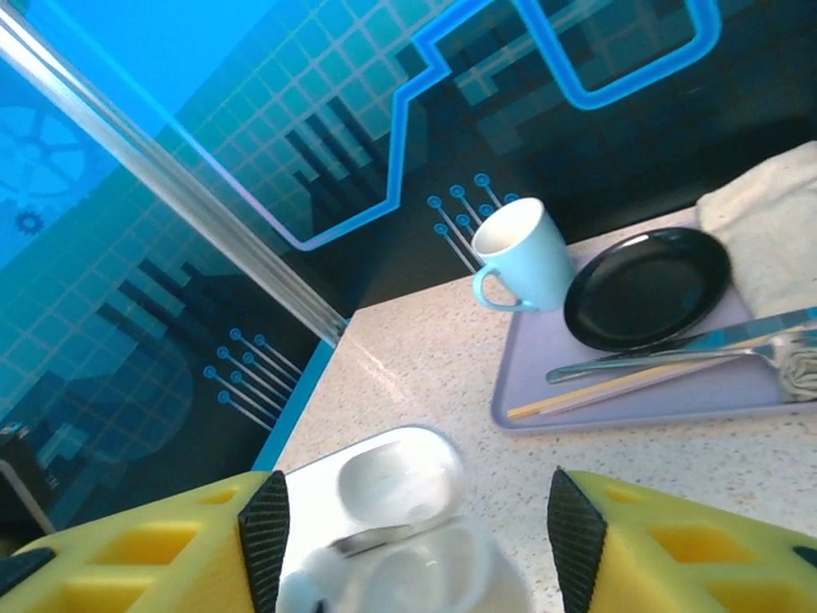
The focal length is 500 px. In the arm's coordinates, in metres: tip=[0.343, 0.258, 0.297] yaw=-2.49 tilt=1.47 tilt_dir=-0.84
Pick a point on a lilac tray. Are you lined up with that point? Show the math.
Lilac tray: at (638, 399)
Going straight down, the gripper lands at: (461, 532)
Offset right in the picture ≈ 0.019 m
Offset up in the picture ≈ 0.238 m
Picture right, in the arm's axes = (cos(yaw), sin(yaw)) = (cos(-2.49), sin(-2.49)) = (-0.795, -0.606)
Picture up, in the arm's axes = (-sin(yaw), cos(yaw)) = (0.606, -0.795)
Move = offset right × picture right + offset up × picture up = 0.019 × (-0.795, -0.606) + 0.238 × (0.606, -0.795) = (0.129, -0.201) m
Target = tip + move = (0.343, 0.258) + (0.129, -0.201) = (0.472, 0.057) m
Length of the move = √(0.129² + (-0.201)²) = 0.239 m
Lined up (within 0.02 m)? 0.239 ≥ 0.02, so no
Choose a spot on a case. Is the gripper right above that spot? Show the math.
Case: at (389, 483)
Going straight down, the gripper lands at: (461, 532)
Offset right in the picture ≈ -0.010 m
Offset up in the picture ≈ 0.010 m
Picture right, in the arm's axes = (cos(yaw), sin(yaw)) = (cos(-2.49), sin(-2.49)) = (-0.795, -0.606)
Picture up, in the arm's axes = (-sin(yaw), cos(yaw)) = (0.606, -0.795)
Move = offset right × picture right + offset up × picture up = -0.010 × (-0.795, -0.606) + 0.010 × (0.606, -0.795) = (0.014, -0.002) m
Target = tip + move = (0.343, 0.258) + (0.014, -0.002) = (0.357, 0.256) m
Length of the move = √(0.014² + (-0.002)²) = 0.014 m
Lined up (within 0.02 m)? 0.014 < 0.02, so yes
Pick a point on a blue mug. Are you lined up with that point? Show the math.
Blue mug: at (522, 262)
Going straight down, the gripper lands at: (461, 532)
Offset right in the picture ≈ -0.010 m, after correcting for the viewing angle (in raw pixels, the point is right of the landing spot)
Offset up in the picture ≈ 0.377 m
Picture right, in the arm's axes = (cos(yaw), sin(yaw)) = (cos(-2.49), sin(-2.49)) = (-0.795, -0.606)
Picture up, in the arm's axes = (-sin(yaw), cos(yaw)) = (0.606, -0.795)
Move = offset right × picture right + offset up × picture up = -0.010 × (-0.795, -0.606) + 0.377 × (0.606, -0.795) = (0.236, -0.294) m
Target = tip + move = (0.343, 0.258) + (0.236, -0.294) = (0.579, -0.036) m
Length of the move = √(0.236² + (-0.294)²) = 0.377 m
Lined up (within 0.02 m)? 0.377 ≥ 0.02, so no
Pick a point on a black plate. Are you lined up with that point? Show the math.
Black plate: at (645, 287)
Going straight down, the gripper lands at: (461, 532)
Offset right in the picture ≈ 0.072 m
Offset up in the picture ≈ 0.341 m
Picture right, in the arm's axes = (cos(yaw), sin(yaw)) = (cos(-2.49), sin(-2.49)) = (-0.795, -0.606)
Picture up, in the arm's axes = (-sin(yaw), cos(yaw)) = (0.606, -0.795)
Move = offset right × picture right + offset up × picture up = 0.072 × (-0.795, -0.606) + 0.341 × (0.606, -0.795) = (0.149, -0.315) m
Target = tip + move = (0.343, 0.258) + (0.149, -0.315) = (0.492, -0.057) m
Length of the move = √(0.149² + (-0.315)²) = 0.348 m
Lined up (within 0.02 m)? 0.348 ≥ 0.02, so no
